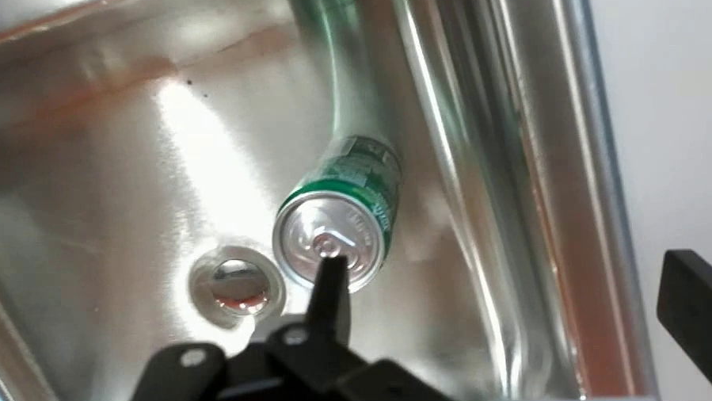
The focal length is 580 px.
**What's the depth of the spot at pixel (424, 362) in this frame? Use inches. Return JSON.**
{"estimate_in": 14}

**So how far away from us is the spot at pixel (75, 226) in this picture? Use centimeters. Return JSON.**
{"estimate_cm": 38}

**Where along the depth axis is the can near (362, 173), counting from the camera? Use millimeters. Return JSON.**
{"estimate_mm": 283}

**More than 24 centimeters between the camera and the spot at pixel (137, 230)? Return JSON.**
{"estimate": true}

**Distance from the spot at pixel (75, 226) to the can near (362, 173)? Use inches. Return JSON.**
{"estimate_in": 8}

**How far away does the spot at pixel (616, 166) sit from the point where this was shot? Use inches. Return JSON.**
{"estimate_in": 9}

